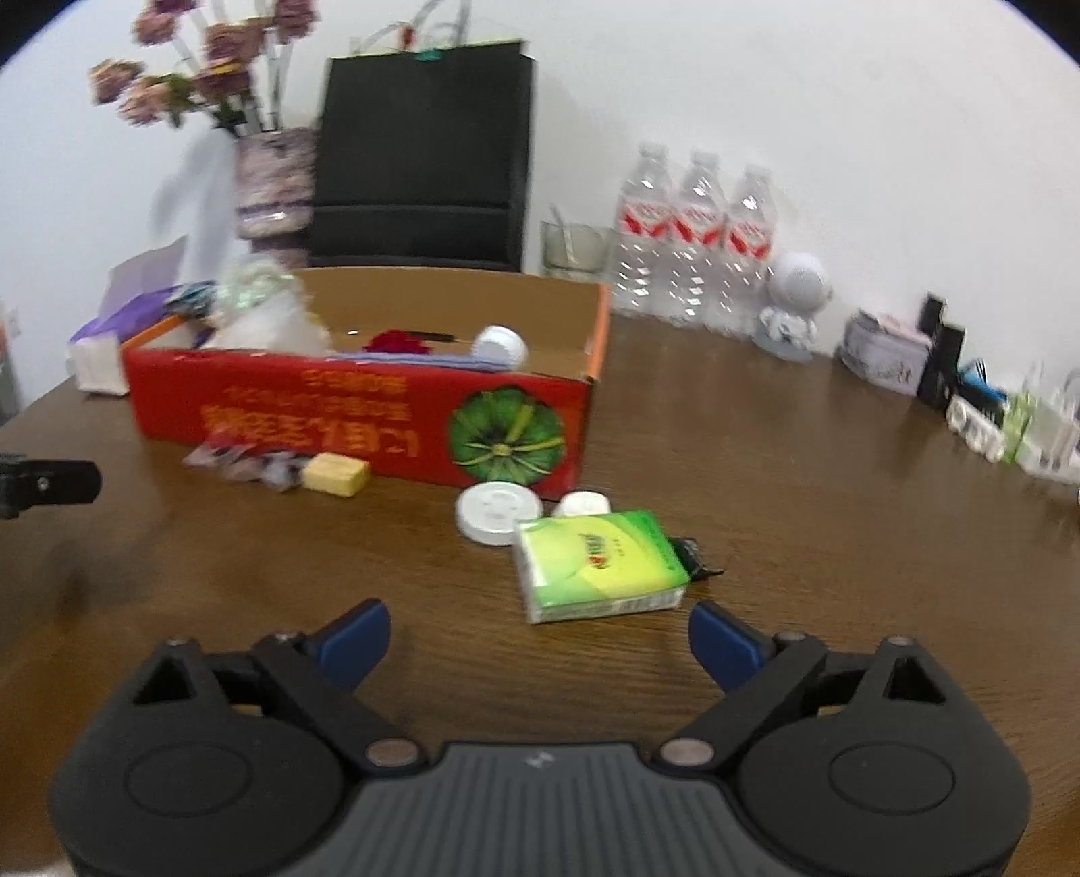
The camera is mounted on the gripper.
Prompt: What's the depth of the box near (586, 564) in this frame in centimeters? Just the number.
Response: 20.4

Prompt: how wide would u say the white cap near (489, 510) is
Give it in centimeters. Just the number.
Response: 4.2

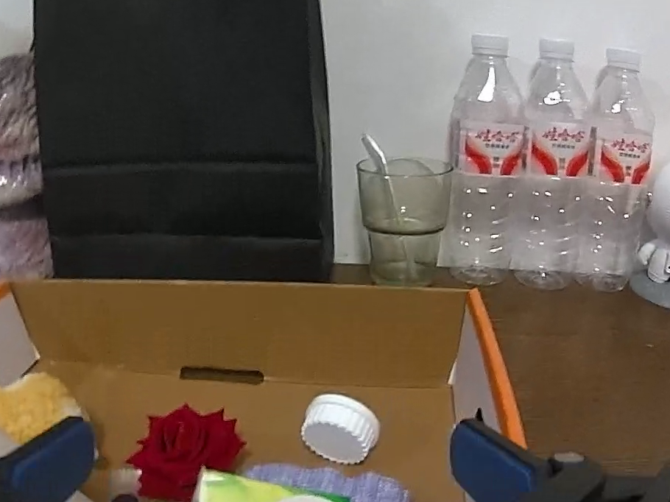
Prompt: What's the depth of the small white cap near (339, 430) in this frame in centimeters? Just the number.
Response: 27.2

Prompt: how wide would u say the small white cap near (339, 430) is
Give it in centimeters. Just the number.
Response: 3.9

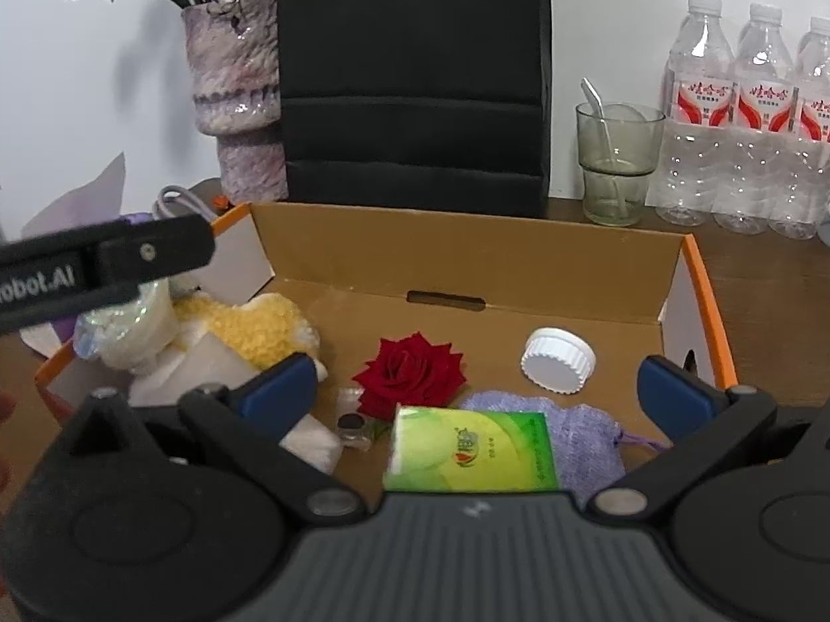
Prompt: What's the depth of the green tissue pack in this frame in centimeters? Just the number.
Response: 18.4

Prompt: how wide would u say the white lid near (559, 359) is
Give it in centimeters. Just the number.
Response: 3.9

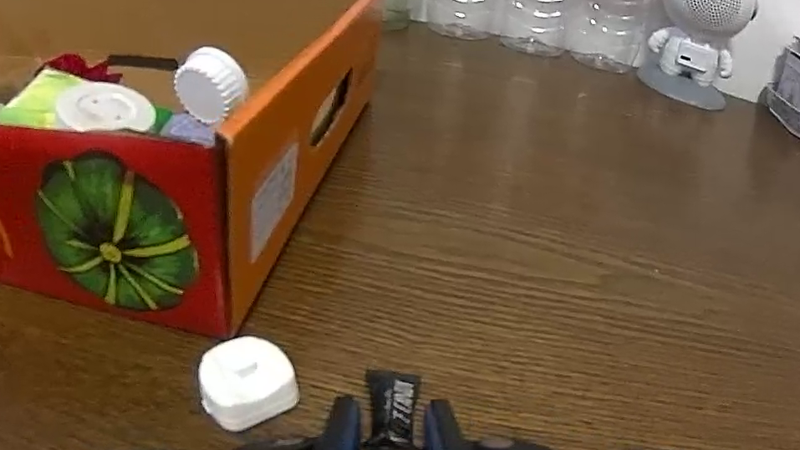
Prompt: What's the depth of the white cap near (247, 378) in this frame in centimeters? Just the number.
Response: 17.4

